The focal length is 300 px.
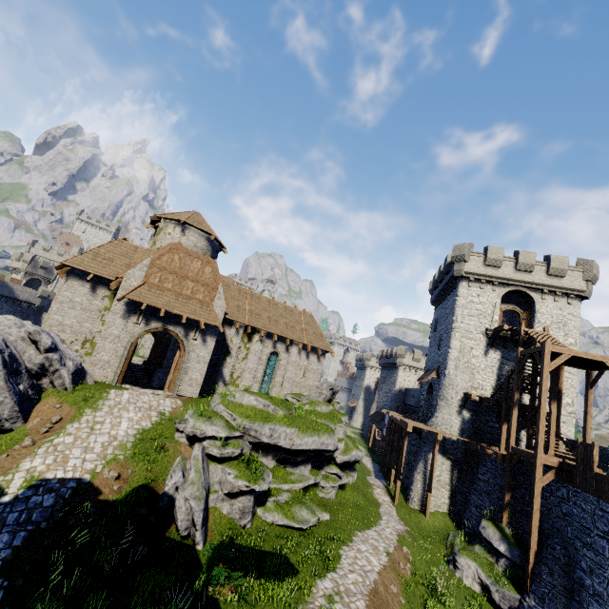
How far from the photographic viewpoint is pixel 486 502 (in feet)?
63.3

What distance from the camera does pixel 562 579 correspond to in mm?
13484

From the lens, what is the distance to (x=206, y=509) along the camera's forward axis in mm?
12602

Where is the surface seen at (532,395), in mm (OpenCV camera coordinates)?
(15612, 6225, 20859)

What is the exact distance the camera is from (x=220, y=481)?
44.8ft

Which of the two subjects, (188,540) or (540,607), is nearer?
(188,540)

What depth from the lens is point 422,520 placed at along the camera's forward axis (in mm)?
21656

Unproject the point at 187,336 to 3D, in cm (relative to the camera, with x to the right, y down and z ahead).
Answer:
(-755, 207, 1973)

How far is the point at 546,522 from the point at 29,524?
21968mm

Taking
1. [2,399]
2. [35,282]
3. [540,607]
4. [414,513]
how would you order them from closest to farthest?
[2,399] < [540,607] < [414,513] < [35,282]

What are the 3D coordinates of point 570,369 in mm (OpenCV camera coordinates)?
(21891, 5365, 25062)

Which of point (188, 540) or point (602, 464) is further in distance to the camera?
point (602, 464)

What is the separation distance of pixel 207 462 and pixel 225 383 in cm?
996

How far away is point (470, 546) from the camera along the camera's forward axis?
1789cm

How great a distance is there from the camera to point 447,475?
23719 mm

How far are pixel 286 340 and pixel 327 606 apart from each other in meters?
18.2

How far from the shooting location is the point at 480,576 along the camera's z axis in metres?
15.8

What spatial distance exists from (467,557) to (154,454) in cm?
1746

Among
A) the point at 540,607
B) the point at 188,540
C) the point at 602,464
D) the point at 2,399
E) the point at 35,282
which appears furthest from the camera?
the point at 35,282

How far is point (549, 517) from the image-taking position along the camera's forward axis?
15.5m

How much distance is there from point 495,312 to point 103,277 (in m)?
30.8

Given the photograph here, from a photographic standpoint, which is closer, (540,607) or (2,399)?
(2,399)

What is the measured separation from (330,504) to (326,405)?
6996mm
